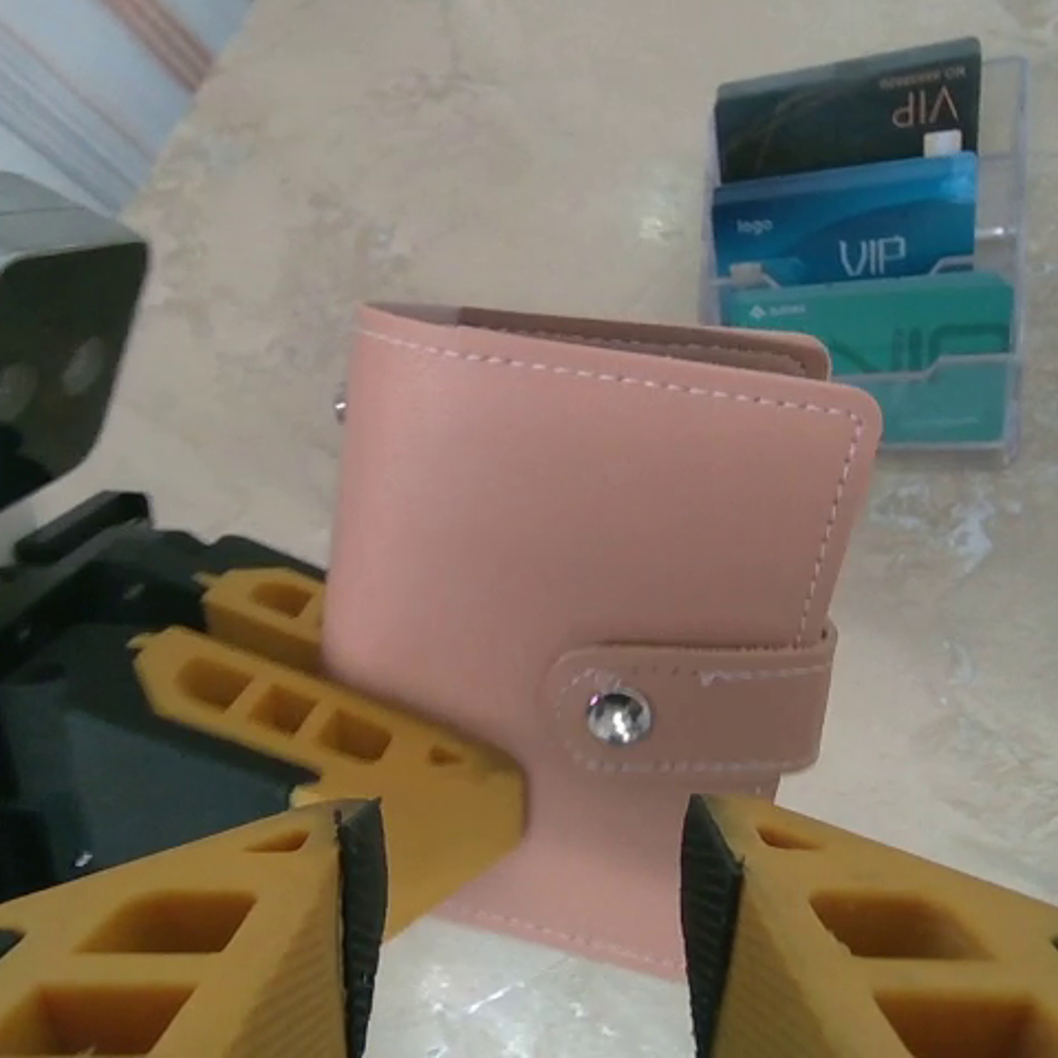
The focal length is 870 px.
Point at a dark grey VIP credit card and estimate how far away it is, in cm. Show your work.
Location: (893, 104)
Edge pixels: (714, 127), (979, 93)
Size in pixels = √((979 − 714)² + (127 − 93)²) = 267 px
Real size ≈ 8.5 cm
Distance from the camera = focal length × real size ÷ size in pixels = 870 × 8.5 ÷ 267 = 27.7 cm
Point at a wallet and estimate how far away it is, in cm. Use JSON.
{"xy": [594, 523], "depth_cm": 12.3}
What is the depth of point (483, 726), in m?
0.139
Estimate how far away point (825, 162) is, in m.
0.304
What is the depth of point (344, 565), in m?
0.137
